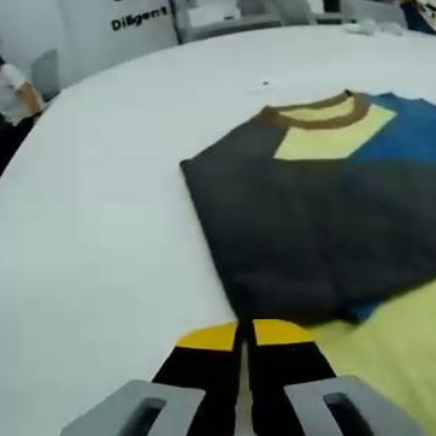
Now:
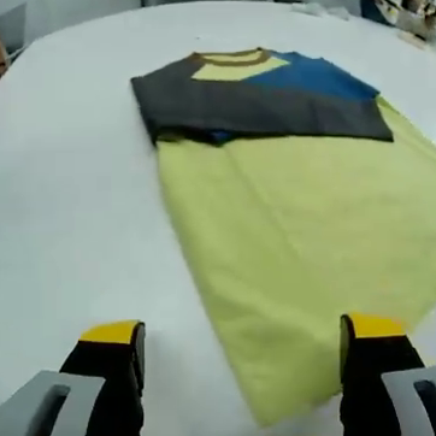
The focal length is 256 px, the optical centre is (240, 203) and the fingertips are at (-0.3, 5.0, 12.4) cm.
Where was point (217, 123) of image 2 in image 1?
[353, 280]
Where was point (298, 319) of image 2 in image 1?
out of view
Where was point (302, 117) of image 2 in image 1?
out of view
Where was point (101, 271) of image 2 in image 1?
out of view
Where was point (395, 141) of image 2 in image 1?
out of view
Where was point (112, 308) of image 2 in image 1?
out of view
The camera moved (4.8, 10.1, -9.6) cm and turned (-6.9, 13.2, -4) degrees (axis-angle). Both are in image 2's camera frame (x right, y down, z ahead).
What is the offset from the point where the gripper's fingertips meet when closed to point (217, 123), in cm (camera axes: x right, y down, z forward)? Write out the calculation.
Match in image 1: (353, 280)
Lens distortion: large, but it has little effect on this depth
Without the rotation = (353, 280) rotated by (6.9, -13.2, 4) degrees = (282, 248)
Parallax in y = 248 - 123 = 125 px
Pixels from centre = 248 - 203 = 45 px
Depth = (focal length * move down - pixels from centre * move ahead) / parallax = (256 * 10.1 - 45 * (-9.6)) / 125 = (2585.6 - (-432)) / 125 = 3017.6 / 125 = 24.1 cm
Right of the camera: about -2.3 cm
Down from the camera: about -7.8 cm
From the fingertips = (right, down, depth) - fingertips = (-2.3, -7.8, 24.1) - (-0.3, 5.0, 12.4) = (-2.0, -12.8, 11.7) cm
Between the fingers? no
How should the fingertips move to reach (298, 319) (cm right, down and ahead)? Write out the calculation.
Match in image 1: out of view, so can't triangulate
Depth by eye: about 13.9 cm
Right of the camera: about 3.4 cm
Down from the camera: about 7.0 cm
From the fingertips = (right, down, depth) - fingertips = (3.4, 7.0, 13.9) - (-0.3, 5.0, 12.4) = (3.7, 2.0, 1.5) cm
Between the fingers? no
